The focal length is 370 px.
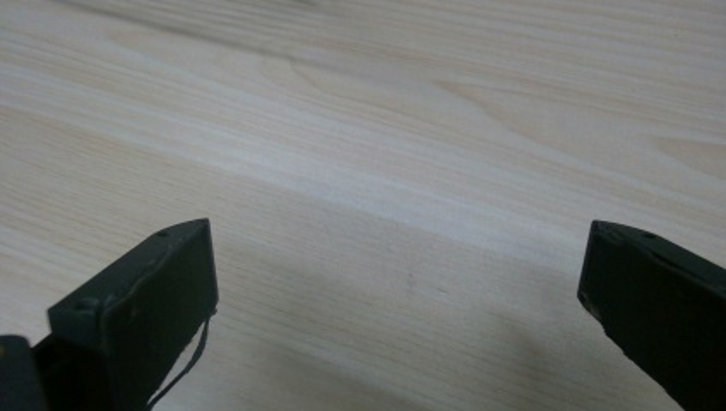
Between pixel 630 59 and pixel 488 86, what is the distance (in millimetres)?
72

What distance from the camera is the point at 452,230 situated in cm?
13.3

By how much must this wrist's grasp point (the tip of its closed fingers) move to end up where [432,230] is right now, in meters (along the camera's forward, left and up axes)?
(0.020, -0.016, 0.000)

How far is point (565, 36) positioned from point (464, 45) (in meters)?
0.051

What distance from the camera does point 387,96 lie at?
0.535 ft

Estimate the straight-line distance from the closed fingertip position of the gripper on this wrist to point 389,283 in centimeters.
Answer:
2.1

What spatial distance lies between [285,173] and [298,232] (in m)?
0.026

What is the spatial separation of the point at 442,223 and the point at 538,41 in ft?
0.369

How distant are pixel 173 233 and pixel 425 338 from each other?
0.078m

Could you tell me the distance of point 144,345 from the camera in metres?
0.063

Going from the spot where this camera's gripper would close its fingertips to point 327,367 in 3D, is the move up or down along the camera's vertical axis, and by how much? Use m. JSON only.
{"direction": "down", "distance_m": 0.040}

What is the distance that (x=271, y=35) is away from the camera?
0.597 feet

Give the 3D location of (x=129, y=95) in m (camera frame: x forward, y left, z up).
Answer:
(0.165, 0.104, 0.050)

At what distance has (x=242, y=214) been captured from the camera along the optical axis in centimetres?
13.6

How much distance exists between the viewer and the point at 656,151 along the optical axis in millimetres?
148

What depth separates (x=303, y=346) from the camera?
0.114 m

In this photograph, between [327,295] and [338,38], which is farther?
[338,38]

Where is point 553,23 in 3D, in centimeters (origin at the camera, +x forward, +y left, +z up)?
(18.6, -9.7, 9.3)

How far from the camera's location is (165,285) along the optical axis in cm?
6.9

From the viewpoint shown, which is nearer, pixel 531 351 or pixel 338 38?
pixel 531 351

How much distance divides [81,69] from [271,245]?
0.134m

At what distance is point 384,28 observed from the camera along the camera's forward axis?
0.184 metres

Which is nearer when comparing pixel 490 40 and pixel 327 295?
pixel 327 295

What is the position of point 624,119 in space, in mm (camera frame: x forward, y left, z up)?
(156, -111, 37)

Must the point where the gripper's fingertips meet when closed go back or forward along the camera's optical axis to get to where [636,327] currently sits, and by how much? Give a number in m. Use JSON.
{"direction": "back", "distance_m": 0.039}
